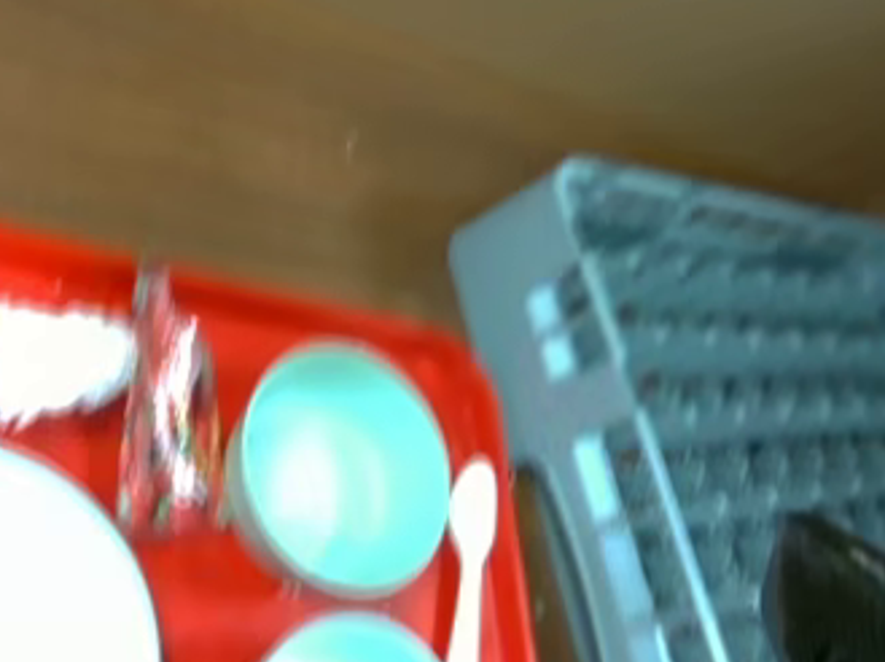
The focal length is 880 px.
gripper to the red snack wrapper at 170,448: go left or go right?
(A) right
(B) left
(B)
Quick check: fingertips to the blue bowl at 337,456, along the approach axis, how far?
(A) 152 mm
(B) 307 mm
(B)
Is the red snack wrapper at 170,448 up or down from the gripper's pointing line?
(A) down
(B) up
(A)
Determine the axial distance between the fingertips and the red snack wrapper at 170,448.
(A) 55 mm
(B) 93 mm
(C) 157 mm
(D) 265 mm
(D)
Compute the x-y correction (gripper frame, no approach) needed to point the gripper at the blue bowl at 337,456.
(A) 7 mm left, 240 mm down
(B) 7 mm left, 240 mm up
(A)
